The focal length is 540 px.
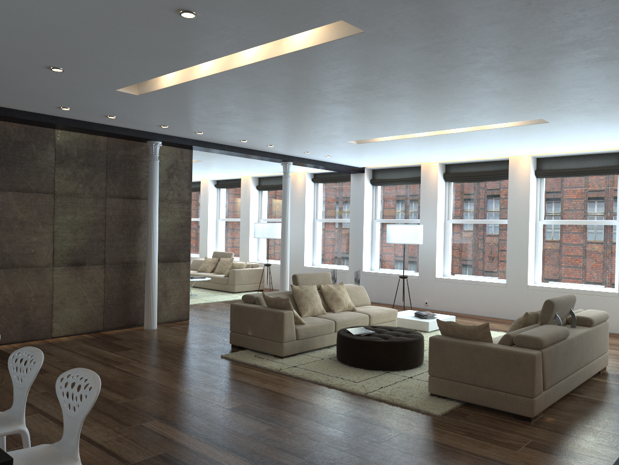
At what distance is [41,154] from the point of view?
728 cm

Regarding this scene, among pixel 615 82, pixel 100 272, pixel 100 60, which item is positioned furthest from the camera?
pixel 100 272

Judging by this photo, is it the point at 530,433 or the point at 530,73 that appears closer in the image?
the point at 530,433

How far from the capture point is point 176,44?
4.14 m

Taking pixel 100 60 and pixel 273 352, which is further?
pixel 273 352

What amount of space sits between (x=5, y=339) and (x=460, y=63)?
6.45 meters

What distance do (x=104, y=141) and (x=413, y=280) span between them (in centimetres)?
660

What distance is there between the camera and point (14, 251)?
706 cm

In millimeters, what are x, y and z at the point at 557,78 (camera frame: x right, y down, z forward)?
(2223, -1382, 4814)

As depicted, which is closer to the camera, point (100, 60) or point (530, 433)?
point (530, 433)

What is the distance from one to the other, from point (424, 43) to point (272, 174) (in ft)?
33.7

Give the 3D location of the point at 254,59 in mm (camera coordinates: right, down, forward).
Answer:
(-465, -1471, 4555)

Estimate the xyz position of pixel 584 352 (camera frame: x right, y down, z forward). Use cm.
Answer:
(287, 125, 561)

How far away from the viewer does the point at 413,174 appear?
11.6 meters

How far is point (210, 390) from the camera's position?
5.23 meters

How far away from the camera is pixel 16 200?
7.06 meters

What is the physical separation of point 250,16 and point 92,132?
4.81 m

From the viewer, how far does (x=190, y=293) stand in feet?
40.1

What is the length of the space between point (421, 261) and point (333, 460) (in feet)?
25.5

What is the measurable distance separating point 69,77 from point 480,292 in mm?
8018

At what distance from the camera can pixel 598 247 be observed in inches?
363

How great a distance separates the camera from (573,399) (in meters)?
5.21

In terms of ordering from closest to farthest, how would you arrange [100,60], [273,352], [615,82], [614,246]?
[100,60] < [615,82] < [273,352] < [614,246]
